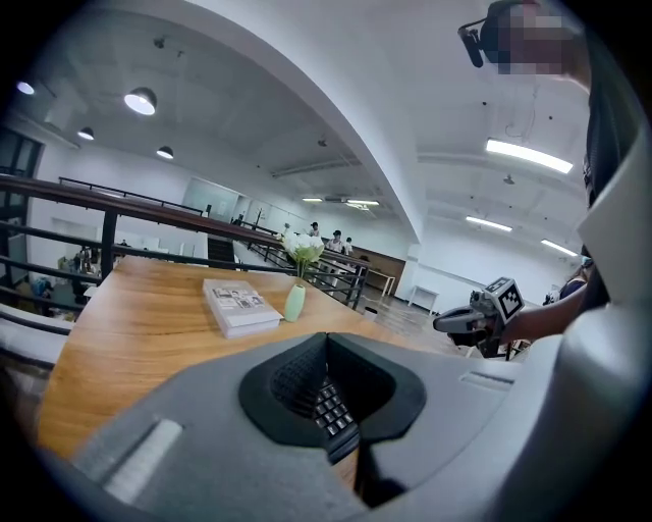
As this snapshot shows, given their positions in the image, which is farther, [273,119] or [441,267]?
[441,267]

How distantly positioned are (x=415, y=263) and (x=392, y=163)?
3779 mm

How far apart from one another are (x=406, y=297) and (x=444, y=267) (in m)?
1.569

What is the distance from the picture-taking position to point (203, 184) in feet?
13.841

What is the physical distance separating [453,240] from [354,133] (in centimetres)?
485.0

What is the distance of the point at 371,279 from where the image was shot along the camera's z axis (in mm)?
5576

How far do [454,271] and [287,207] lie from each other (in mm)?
6616

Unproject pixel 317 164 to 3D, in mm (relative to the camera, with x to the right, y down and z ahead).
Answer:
(-248, -2869, 4229)

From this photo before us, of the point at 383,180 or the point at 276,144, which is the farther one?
the point at 276,144

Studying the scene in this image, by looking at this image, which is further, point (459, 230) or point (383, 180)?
point (459, 230)

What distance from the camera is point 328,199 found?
577.6 cm

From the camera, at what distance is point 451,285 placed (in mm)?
4009

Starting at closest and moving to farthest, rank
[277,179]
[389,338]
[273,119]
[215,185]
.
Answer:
[389,338] → [273,119] → [215,185] → [277,179]

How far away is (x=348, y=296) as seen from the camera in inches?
94.63

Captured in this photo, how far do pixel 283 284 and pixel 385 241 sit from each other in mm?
5272

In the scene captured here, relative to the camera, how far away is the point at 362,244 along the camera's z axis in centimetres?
590.9

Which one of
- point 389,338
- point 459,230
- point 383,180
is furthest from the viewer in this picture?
point 459,230

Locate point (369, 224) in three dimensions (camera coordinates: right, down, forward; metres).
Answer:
(1.710, -1.352, 5.817)

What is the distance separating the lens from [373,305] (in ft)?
12.091

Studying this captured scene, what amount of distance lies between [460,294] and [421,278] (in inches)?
54.03

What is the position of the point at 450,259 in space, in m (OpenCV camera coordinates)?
(3.986, 0.005, 4.114)

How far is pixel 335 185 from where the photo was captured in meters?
5.258

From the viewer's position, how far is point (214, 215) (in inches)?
193.60
